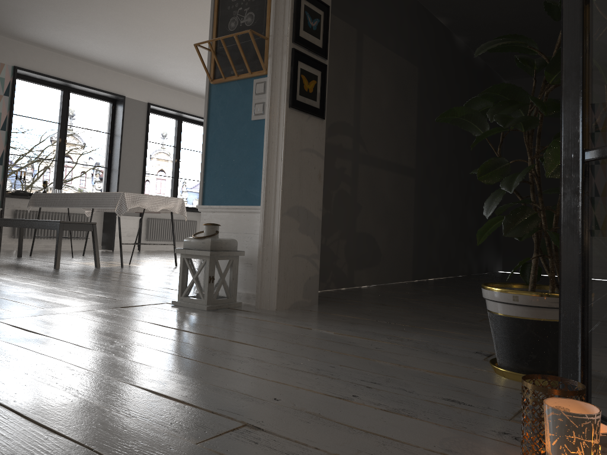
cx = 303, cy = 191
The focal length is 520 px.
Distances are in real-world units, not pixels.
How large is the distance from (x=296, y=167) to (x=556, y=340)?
1.81m

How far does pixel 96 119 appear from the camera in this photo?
42.5 m

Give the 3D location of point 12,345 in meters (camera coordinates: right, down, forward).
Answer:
(-1.04, 0.55, 1.87)

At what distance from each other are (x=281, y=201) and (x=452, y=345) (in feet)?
4.10

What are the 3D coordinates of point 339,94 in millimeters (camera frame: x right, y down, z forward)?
(303, -808, 4360)

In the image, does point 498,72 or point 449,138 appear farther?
point 498,72

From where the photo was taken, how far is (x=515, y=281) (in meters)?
6.17

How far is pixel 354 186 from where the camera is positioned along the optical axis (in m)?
4.53

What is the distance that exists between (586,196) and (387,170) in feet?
12.5

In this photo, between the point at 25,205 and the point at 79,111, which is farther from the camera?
the point at 79,111

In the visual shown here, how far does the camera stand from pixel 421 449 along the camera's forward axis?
112cm

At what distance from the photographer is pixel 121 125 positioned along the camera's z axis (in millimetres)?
8845

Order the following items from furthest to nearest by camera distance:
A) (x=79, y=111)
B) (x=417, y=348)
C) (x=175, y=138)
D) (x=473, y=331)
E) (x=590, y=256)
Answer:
(x=79, y=111)
(x=175, y=138)
(x=473, y=331)
(x=417, y=348)
(x=590, y=256)

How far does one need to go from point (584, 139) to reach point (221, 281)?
2.16 metres

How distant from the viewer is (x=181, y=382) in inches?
59.2

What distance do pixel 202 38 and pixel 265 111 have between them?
4420mm

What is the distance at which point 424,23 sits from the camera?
577 cm

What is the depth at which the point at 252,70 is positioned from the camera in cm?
328

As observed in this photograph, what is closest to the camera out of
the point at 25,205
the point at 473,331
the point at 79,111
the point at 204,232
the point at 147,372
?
the point at 147,372

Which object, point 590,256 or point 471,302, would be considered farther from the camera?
point 471,302

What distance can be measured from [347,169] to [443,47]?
2672 mm

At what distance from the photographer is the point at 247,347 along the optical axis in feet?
6.60

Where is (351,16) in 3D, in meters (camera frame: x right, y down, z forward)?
(0.41, -1.51, 4.52)
